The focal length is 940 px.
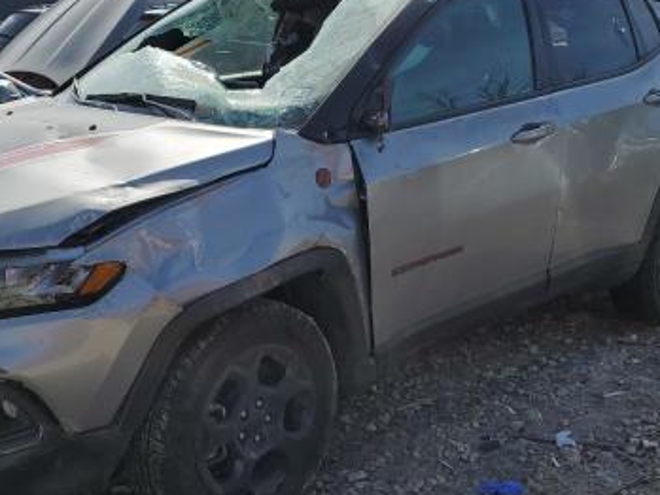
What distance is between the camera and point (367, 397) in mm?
3947

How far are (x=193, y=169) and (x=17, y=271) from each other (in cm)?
58

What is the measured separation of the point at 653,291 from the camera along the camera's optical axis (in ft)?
15.1

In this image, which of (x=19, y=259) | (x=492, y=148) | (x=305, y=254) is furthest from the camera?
(x=492, y=148)

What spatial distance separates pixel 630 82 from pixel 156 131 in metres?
2.27

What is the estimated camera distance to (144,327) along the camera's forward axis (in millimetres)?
2465

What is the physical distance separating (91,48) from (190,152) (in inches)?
120

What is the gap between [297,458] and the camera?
119 inches

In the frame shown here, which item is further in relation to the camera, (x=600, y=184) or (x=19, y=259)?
(x=600, y=184)

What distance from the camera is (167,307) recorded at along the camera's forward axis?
249cm

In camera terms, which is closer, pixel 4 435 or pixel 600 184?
pixel 4 435

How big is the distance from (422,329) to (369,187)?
63 centimetres

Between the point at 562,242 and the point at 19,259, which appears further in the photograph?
the point at 562,242

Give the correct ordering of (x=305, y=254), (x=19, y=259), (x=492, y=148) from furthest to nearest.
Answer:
1. (x=492, y=148)
2. (x=305, y=254)
3. (x=19, y=259)

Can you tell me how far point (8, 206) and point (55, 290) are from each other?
0.28 meters

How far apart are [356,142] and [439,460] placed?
1.23 metres

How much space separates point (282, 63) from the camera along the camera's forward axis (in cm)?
338

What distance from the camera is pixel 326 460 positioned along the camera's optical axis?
11.3 ft

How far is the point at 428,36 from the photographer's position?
11.0 feet

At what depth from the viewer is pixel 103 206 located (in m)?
2.43

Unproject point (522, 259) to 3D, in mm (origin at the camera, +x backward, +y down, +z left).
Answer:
(-3733, 47, -754)

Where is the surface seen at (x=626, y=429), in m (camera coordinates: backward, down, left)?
(-3.72, 0.71, -1.15)

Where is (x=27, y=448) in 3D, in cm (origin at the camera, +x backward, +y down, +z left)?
(-237, 51, 77)
